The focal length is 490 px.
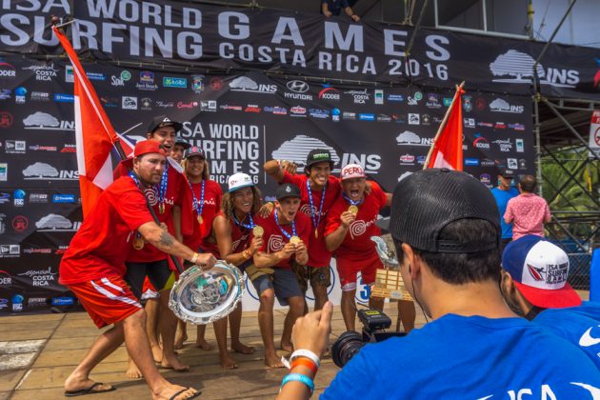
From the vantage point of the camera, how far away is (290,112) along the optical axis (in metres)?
7.96

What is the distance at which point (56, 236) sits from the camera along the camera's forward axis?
23.2 feet

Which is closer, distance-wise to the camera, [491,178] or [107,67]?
[107,67]

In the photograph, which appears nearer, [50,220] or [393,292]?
[393,292]

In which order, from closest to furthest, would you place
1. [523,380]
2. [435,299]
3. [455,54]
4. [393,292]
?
[523,380], [435,299], [393,292], [455,54]

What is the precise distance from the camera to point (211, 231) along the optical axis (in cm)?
502

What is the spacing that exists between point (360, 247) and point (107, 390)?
2.74 m

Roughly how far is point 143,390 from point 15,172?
4.52 meters

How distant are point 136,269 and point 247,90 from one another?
170 inches

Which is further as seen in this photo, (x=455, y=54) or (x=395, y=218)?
(x=455, y=54)

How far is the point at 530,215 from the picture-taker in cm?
751

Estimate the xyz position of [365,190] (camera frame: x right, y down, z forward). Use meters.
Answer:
(0.69, -0.11, 5.21)

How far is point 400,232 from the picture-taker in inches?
49.7

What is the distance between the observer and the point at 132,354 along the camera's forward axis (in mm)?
3510

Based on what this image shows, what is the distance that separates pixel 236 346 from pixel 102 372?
127 centimetres

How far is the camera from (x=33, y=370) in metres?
4.32

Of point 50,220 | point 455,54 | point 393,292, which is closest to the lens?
point 393,292

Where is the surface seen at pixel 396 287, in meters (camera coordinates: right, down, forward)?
(0.87, 0.78, 4.43)

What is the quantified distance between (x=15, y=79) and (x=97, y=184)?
137 inches

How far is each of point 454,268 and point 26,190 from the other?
7153 mm

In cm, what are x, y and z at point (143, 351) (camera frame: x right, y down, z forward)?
(-112, 109, 353)

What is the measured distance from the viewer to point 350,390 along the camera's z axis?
1.04 metres

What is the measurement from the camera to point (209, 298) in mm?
3752
